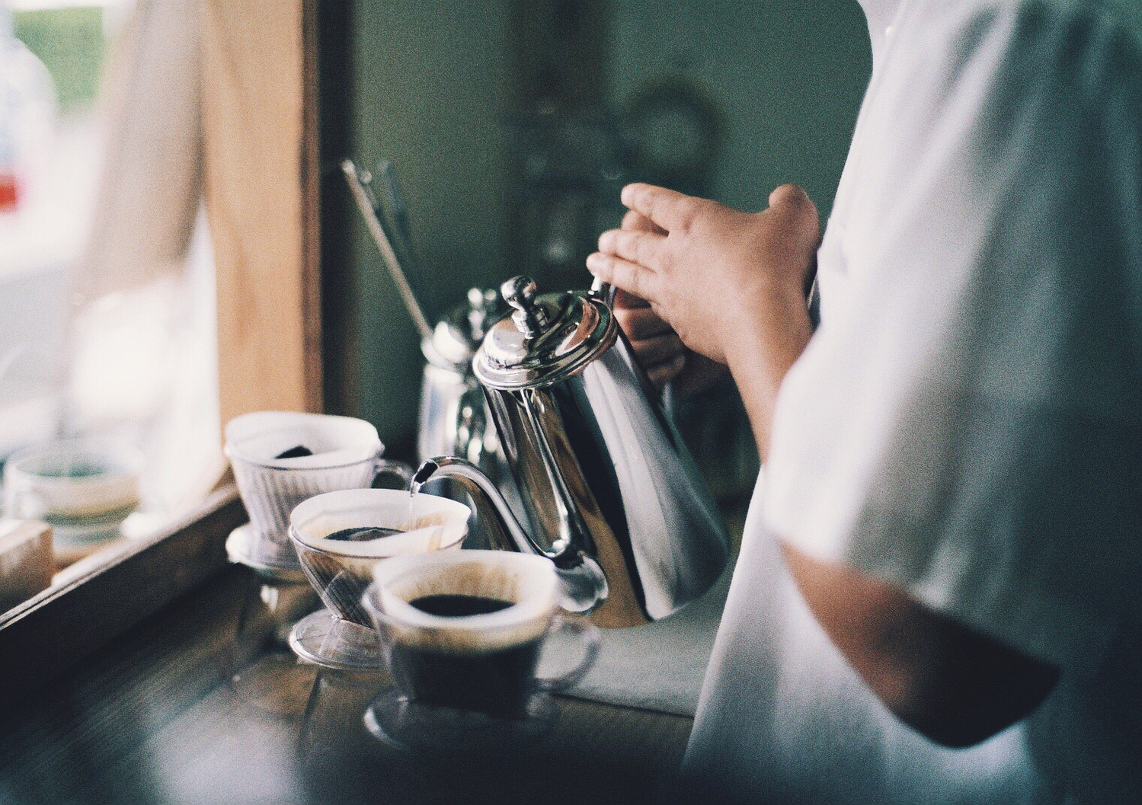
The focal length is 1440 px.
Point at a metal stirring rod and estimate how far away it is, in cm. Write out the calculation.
Location: (385, 247)
Edge pixels: (346, 160), (428, 338)
Size in pixels = sqrt((428 - 346)^2 + (338 - 160)^2) = 196 px
Actual size ≈ 14.6 cm
Distance from the camera = focal length * actual size / size in pixels = 1440 * 14.6 / 196 = 107.3 cm
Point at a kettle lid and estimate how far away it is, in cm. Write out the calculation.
Location: (542, 337)
Edge pixels: (471, 365), (610, 310)
Size in pixels = sqrt((610 - 471)^2 + (365 - 310)^2) = 149 px
Actual size ≈ 8.1 cm
Distance from the camera = focal length * actual size / size in pixels = 1440 * 8.1 / 149 = 78.3 cm
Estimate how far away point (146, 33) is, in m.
1.026
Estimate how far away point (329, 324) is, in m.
1.140
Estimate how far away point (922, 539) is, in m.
0.606
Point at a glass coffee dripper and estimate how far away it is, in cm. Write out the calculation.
Location: (295, 477)
Edge pixels: (228, 551), (353, 418)
Size in pixels = sqrt((353 - 228)^2 + (551 - 418)^2) = 183 px
Actual size ≈ 11.0 cm
Distance from the camera = focal length * actual size / size in pixels = 1440 * 11.0 / 183 = 86.6 cm
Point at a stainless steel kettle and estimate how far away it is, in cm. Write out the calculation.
Location: (590, 461)
Edge pixels: (505, 283), (663, 615)
Size in pixels = sqrt((663 - 505)^2 + (615 - 283)^2) = 368 px
Actual size ≈ 20.4 cm
Distance from the camera = focal length * actual size / size in pixels = 1440 * 20.4 / 368 = 79.8 cm
